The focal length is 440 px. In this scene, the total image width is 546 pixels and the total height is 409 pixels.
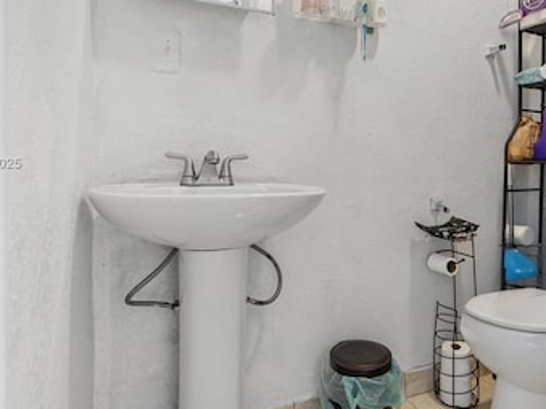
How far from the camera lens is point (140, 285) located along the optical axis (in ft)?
4.04

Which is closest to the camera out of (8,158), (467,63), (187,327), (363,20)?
(8,158)

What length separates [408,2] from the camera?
1515 millimetres

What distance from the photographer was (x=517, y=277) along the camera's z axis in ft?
5.28

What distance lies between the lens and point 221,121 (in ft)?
4.34

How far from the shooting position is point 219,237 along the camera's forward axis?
96cm

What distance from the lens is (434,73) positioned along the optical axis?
1.57 meters

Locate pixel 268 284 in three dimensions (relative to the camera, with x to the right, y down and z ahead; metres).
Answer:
(0.00, 0.24, 1.42)

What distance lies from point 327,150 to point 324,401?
786mm

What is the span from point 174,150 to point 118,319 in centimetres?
47

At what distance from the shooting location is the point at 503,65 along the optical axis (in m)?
1.67

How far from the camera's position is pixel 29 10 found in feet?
1.61

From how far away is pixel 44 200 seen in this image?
0.62m

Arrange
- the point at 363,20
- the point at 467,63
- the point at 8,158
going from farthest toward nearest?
the point at 467,63 > the point at 363,20 > the point at 8,158

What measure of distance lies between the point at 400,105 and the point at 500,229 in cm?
68

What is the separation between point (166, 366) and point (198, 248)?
488mm

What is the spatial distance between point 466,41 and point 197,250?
131 cm

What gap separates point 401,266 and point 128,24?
1169 millimetres

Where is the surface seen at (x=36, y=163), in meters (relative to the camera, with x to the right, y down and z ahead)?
(-0.26, -0.05, 0.54)

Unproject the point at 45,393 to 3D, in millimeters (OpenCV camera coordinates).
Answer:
(-276, 231, 621)

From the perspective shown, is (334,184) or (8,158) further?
(334,184)

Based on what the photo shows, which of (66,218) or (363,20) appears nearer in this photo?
(66,218)

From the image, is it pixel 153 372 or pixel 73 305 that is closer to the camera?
pixel 73 305
